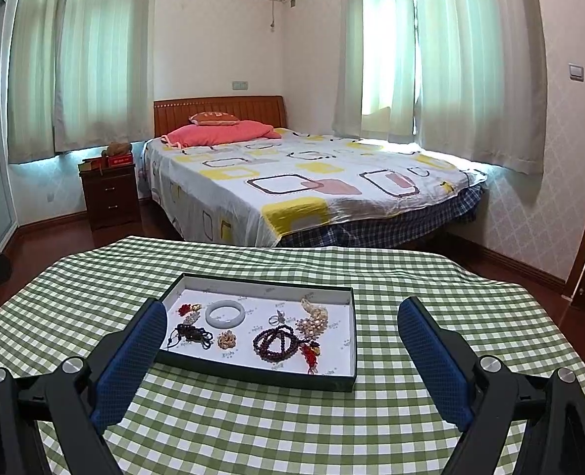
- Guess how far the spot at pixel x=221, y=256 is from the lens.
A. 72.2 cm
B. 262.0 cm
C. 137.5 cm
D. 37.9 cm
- A. 72.2 cm
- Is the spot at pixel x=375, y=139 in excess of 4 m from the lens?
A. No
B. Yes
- A. No
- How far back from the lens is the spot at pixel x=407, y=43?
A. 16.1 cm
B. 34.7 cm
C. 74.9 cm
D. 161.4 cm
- D. 161.4 cm
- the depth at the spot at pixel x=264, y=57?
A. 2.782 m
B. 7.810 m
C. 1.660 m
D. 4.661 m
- A. 2.782 m
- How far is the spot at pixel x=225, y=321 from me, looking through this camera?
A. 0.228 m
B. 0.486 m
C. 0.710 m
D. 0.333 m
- B. 0.486 m
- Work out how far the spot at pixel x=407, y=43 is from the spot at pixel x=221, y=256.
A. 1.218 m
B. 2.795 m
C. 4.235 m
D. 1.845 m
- D. 1.845 m
